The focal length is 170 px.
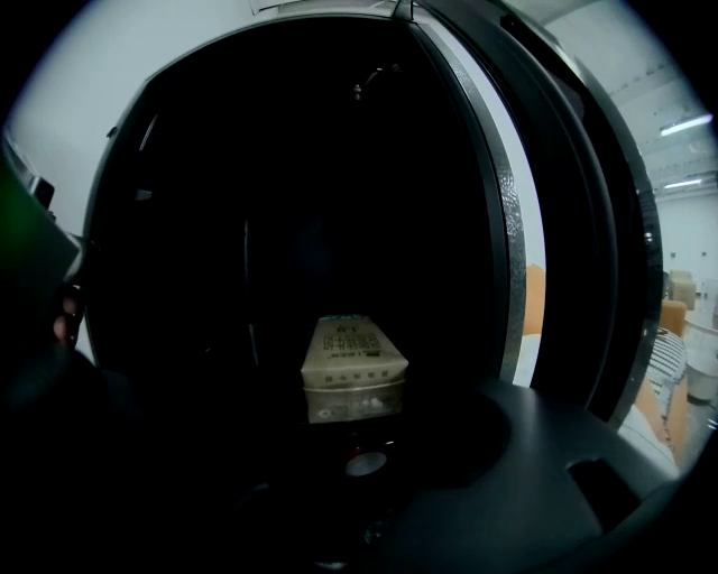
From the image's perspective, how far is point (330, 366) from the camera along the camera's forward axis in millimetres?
86

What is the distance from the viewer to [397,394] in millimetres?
83

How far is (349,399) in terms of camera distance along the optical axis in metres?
0.083

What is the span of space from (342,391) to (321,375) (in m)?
0.015

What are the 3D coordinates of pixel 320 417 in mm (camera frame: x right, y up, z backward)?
(-21, -76, -78)

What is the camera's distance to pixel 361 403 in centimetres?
8.3

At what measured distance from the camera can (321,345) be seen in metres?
0.108

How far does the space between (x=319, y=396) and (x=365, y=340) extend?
4.8 centimetres

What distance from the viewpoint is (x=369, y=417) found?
0.269ft

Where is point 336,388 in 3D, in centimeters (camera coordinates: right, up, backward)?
(-1.2, -5.9, -8.3)

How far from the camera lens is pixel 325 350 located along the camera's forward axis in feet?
0.337

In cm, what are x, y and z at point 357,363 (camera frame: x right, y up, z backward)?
(0.0, -4.6, -8.8)

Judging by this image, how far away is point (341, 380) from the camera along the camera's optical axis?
83 mm

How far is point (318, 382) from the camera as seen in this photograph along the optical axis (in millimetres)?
82
